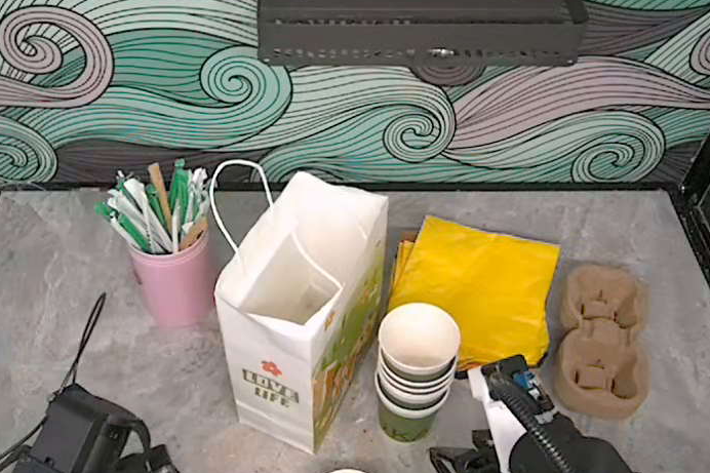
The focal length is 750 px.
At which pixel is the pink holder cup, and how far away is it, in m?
(178, 288), 1.019 m
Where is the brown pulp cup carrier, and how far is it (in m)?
(602, 371), 0.972 m
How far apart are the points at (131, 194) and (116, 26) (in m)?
0.279
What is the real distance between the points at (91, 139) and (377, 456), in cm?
65.3
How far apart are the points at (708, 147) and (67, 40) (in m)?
1.012
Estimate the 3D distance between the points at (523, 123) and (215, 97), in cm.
48.9
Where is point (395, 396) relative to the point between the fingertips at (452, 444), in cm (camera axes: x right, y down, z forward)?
-4.1, -2.2, 12.1
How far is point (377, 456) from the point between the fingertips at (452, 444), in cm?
23.7
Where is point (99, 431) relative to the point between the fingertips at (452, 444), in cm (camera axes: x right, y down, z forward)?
-29.9, -5.0, -15.0
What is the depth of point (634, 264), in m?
1.137
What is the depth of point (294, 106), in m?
1.167
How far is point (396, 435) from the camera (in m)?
0.923
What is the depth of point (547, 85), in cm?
113.0
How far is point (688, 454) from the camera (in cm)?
94.2
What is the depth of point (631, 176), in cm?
127.0
